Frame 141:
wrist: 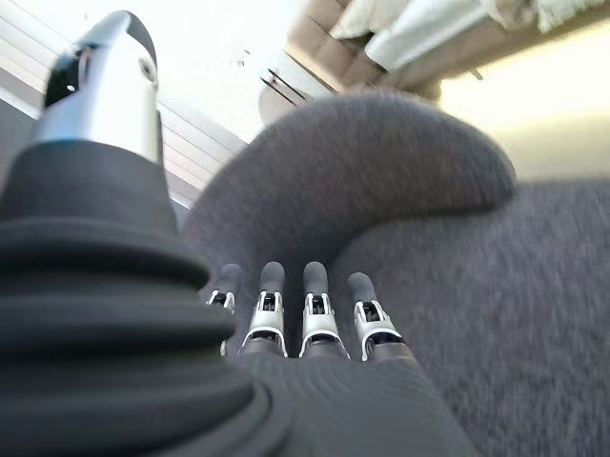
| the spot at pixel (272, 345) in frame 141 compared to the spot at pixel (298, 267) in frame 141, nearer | spot at pixel (272, 345) in frame 141 |
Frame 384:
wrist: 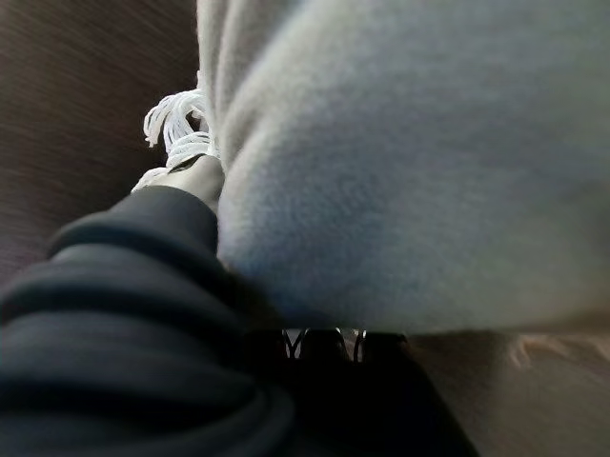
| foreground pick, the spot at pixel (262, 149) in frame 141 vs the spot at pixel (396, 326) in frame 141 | spot at pixel (396, 326) in frame 141 |
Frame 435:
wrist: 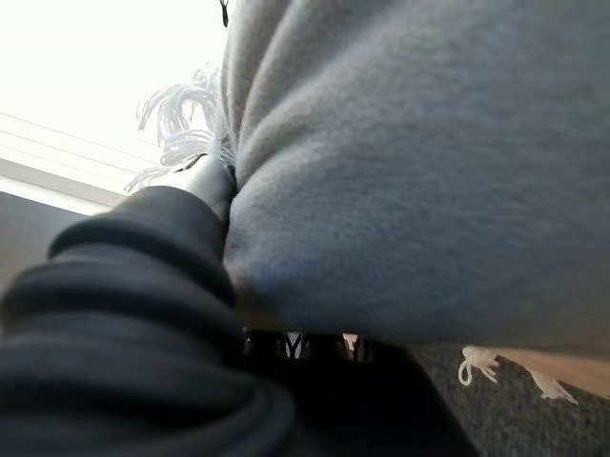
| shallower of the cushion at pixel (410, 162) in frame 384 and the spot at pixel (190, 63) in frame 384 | cushion at pixel (410, 162) in frame 384 |
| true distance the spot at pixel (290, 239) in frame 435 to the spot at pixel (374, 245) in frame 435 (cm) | 2 |
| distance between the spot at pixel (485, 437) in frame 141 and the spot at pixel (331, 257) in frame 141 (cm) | 47 |
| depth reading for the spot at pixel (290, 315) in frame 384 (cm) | 8 |
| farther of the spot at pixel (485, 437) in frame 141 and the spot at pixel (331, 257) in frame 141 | spot at pixel (331, 257) in frame 141 |
